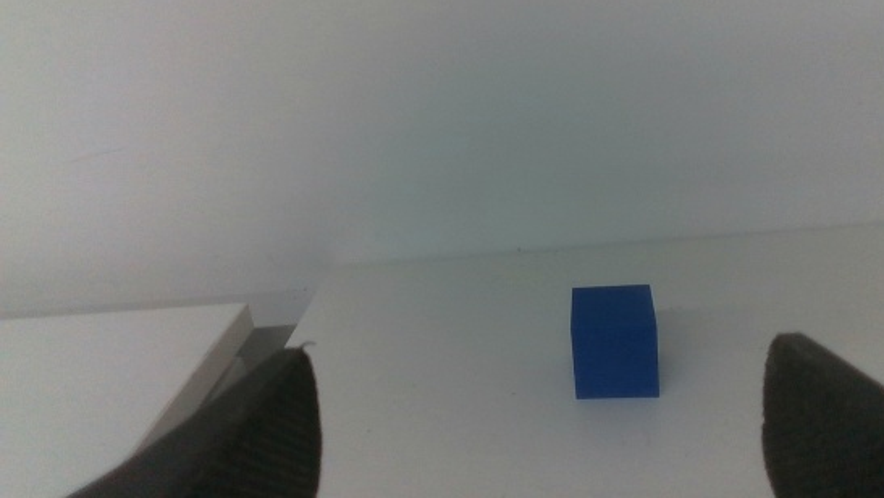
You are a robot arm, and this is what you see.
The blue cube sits 33.0 cm from the gripper's fingertips.
